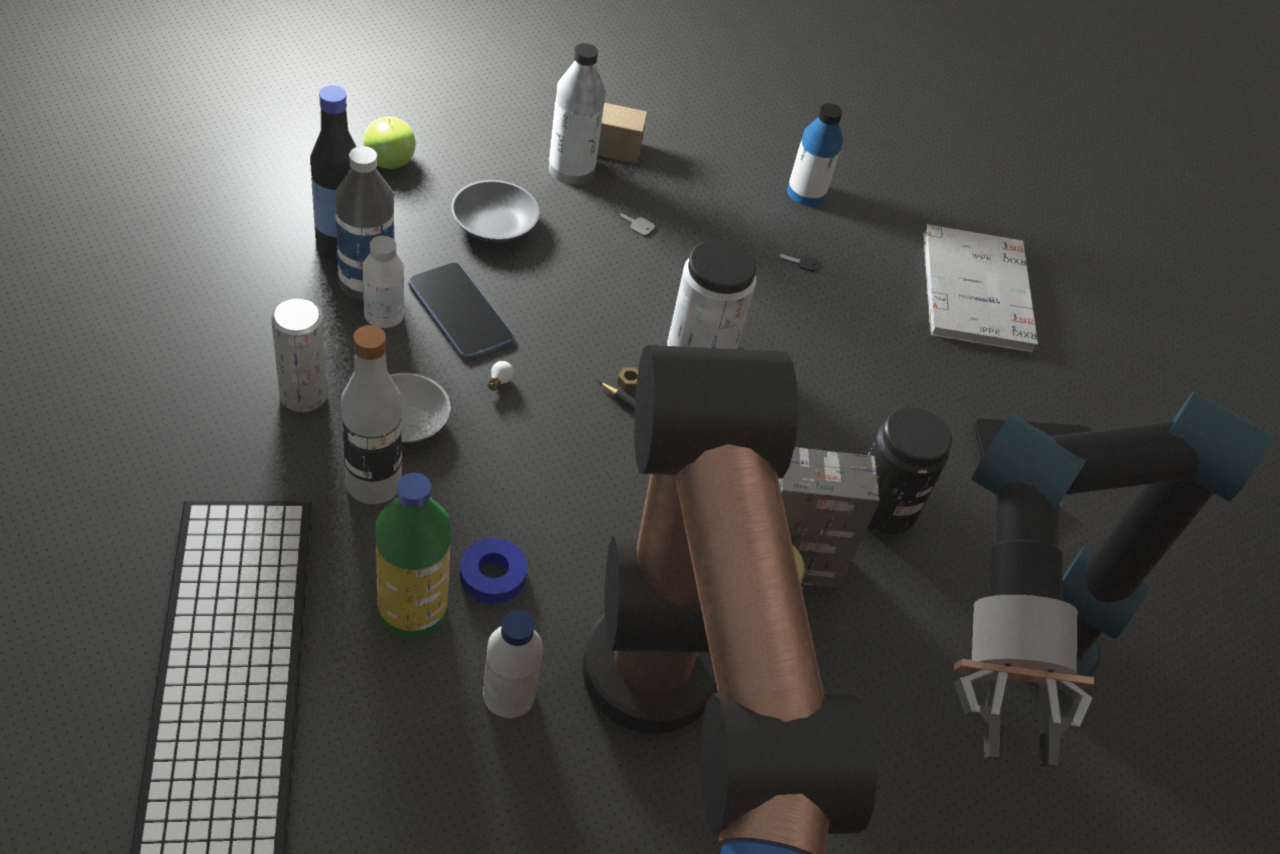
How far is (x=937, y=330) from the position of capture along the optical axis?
1697 millimetres

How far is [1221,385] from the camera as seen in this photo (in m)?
1.72

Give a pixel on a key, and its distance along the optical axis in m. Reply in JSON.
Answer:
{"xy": [639, 225], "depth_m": 1.755}

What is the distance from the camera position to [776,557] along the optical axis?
1.01 meters

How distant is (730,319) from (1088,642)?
528mm

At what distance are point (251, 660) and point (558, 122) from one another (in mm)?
825

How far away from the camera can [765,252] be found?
1761 millimetres

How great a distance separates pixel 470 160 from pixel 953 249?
67.1cm

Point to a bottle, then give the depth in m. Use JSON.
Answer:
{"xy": [329, 166], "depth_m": 1.530}

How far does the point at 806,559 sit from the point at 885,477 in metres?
0.13

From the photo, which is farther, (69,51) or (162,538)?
(69,51)

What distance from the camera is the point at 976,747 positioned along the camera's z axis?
4.358ft

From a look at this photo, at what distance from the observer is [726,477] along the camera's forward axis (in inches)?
40.07

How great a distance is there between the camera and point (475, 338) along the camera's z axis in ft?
5.18

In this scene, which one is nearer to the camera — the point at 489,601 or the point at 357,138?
the point at 489,601

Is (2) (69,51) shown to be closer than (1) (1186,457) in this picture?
No

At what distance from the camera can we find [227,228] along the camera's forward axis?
64.96 inches

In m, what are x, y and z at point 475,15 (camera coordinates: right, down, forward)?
(-0.252, -0.631, 2.015)

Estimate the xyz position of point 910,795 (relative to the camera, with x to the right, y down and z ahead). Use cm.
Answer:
(26.4, 36.0, 128.4)
